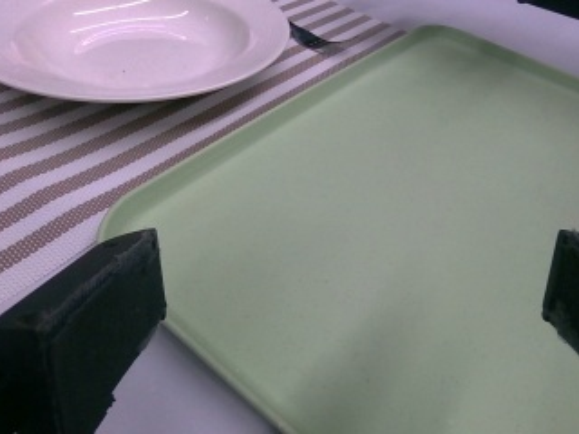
Query: Does pixel (494, 145) appear closer to the camera than the pale green plastic tray located at (442, 225) in this picture? Yes or no?
Result: no
Query: Please tell me the depth of pixel (478, 306) as seen from the camera. In inches, please.
Result: 7.2 in
Query: Compute the depth of pixel (487, 299) in camera coordinates. In inches, please.
Result: 7.3 in
Query: How far apart, point to point, are pixel (388, 387) and the pale green plastic tray located at (442, 225) in inches?
Result: 3.9 in
Query: What's the depth to pixel (489, 304) in inches?
Result: 7.3 in
Query: Looking at this photo, what's the depth of pixel (464, 179) in inches?
Result: 9.6 in
